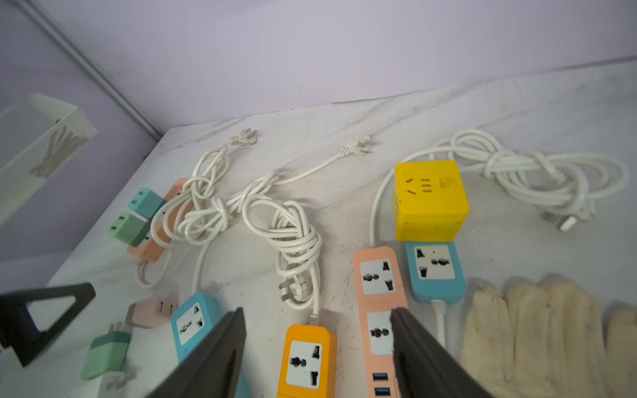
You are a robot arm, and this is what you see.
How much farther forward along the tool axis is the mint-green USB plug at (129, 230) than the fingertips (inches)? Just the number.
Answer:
9.8
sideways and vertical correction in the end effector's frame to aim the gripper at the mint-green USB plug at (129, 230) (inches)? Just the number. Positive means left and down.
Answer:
(12.6, 5.2)
